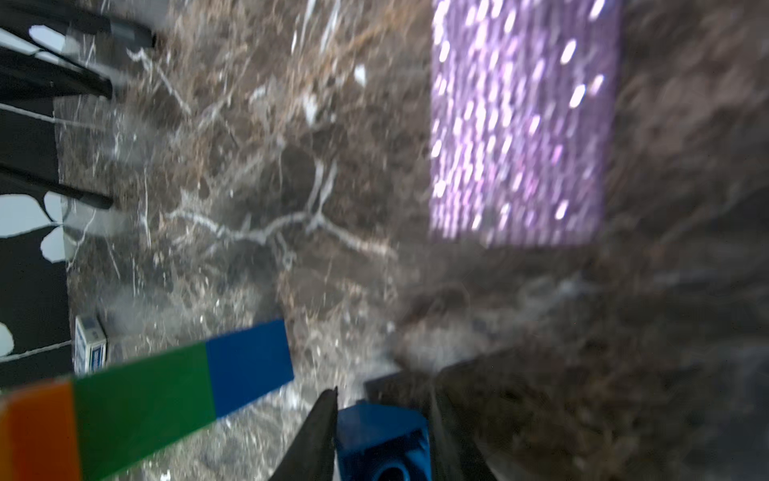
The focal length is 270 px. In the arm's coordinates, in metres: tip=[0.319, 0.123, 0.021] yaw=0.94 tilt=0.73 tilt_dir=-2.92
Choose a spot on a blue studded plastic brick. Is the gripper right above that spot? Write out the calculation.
Blue studded plastic brick: pixel (380, 436)
Where the gripper would land: (400, 386)
Gap right in the picture ≈ 0.006 m (measured parallel to the ground, though from here the point appears left of the landing spot)
Gap up in the picture ≈ -0.006 m
Picture right, in the arm's axes = (cos(yaw), sin(yaw)) = (cos(0.94), sin(0.94)) = (0.590, 0.808)
Picture up, in the arm's axes = (-sin(yaw), cos(yaw)) = (-0.808, 0.590)
Move = gap right · picture right + gap up · picture up = 0.006 · (0.590, 0.808) + (-0.006) · (-0.808, 0.590) = (0.008, 0.001) m
New position = tip + move = (0.319, 0.123) + (0.008, 0.001) = (0.327, 0.124) m
Length of the move = √(0.008² + 0.001²) = 0.008 m
Lined up (within 0.02 m)? 0.008 < 0.02, so yes
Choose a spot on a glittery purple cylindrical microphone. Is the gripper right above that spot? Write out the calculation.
Glittery purple cylindrical microphone: pixel (520, 126)
Where the gripper would land: (400, 386)
Gap right in the picture ≈ 0.042 m
Gap up in the picture ≈ 0.084 m
Picture right, in the arm's axes = (cos(yaw), sin(yaw)) = (cos(0.94), sin(0.94)) = (0.590, 0.808)
Picture up, in the arm's axes = (-sin(yaw), cos(yaw)) = (-0.808, 0.590)
Move = gap right · picture right + gap up · picture up = 0.042 · (0.590, 0.808) + 0.084 · (-0.808, 0.590) = (-0.043, 0.083) m
New position = tip + move = (0.319, 0.123) + (-0.043, 0.083) = (0.276, 0.206) m
Length of the move = √((-0.043)² + 0.083²) = 0.093 m
Lined up (within 0.02 m)? 0.093 ≥ 0.02, so no
